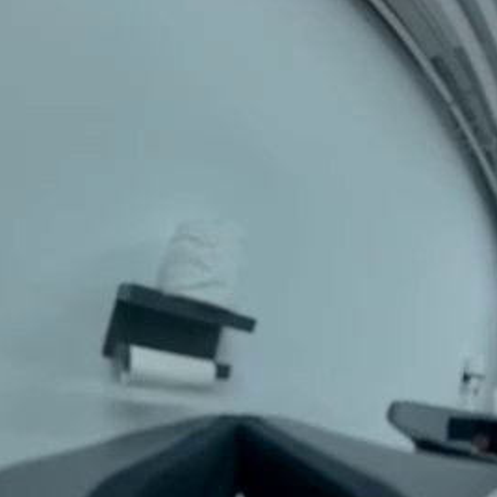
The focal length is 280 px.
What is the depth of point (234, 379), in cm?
46.4
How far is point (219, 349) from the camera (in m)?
0.45
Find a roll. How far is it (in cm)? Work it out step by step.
Location: (199, 256)
Edge pixels: (192, 297), (210, 220)
Span in the image = sqrt((210 - 192)^2 + (297 - 220)^2) = 79 px
Actual span: about 9.9 cm
Depth = focal length * actual span / span in the image = 280 * 9.9 / 79 = 35.1 cm
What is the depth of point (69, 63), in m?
0.33
